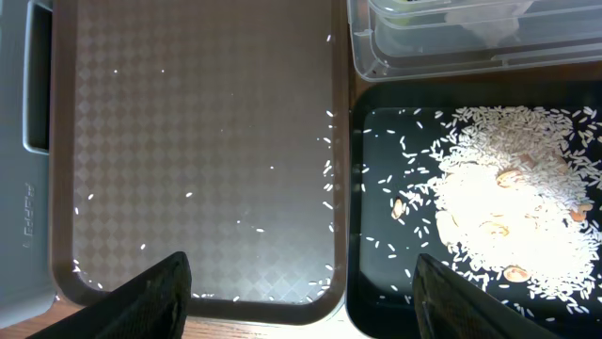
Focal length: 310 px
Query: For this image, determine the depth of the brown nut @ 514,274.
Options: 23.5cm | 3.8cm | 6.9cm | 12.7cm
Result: 23.5cm
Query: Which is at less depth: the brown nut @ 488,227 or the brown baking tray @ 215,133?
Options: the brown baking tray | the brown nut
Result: the brown nut
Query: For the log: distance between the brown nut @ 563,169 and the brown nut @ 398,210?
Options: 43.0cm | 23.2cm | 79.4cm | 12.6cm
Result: 12.6cm
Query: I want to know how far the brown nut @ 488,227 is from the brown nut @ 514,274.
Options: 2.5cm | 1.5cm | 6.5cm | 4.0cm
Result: 4.0cm
